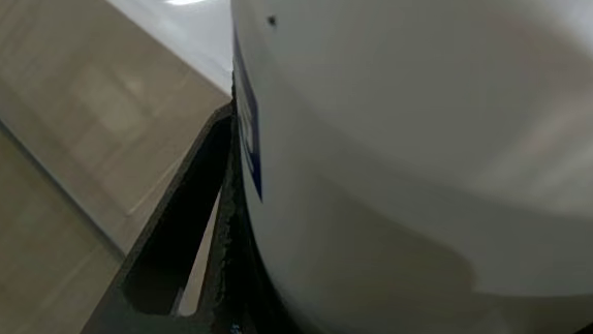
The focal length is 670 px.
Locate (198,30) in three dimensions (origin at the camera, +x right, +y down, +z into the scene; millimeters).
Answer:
(-42, -59, 291)

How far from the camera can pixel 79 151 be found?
698mm

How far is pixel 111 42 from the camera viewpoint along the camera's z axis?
25.57 inches

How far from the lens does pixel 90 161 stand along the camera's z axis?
2.283ft

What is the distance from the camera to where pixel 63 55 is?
67.1 centimetres

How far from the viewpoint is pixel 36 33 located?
674 millimetres

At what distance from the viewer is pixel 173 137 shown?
657 mm

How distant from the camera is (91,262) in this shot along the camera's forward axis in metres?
0.709

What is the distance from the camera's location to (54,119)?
0.695 meters

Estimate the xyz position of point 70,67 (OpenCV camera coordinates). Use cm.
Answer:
(-22.4, -9.9, 67.2)

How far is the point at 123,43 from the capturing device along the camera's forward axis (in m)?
0.646
